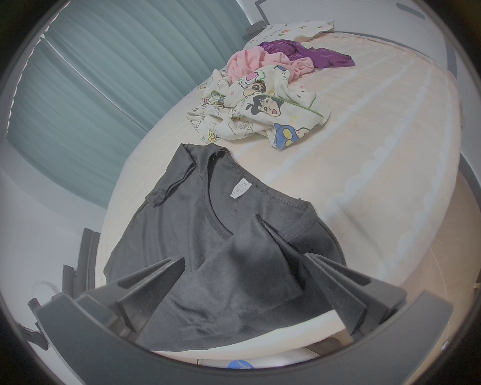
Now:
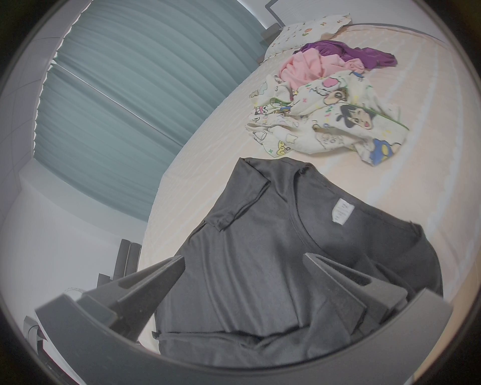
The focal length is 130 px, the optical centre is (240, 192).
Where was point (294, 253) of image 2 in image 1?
[196, 222]
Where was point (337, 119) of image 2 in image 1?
[246, 108]
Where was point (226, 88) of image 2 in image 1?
[199, 77]
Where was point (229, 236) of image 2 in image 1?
[160, 211]
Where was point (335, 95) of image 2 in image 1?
[253, 87]
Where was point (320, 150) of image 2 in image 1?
[234, 136]
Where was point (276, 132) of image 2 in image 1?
[206, 121]
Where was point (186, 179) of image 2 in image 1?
[142, 164]
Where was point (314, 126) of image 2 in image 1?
[233, 116]
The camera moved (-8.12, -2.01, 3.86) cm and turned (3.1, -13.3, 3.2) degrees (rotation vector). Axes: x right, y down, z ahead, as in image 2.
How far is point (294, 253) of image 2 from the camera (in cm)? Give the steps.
In image 1: (196, 222)
Lens distortion: too large to triangulate
Depth ≈ 14.3 cm
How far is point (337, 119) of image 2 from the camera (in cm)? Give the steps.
In image 1: (246, 108)
Lens distortion: too large to triangulate
Depth ≈ 12.7 cm
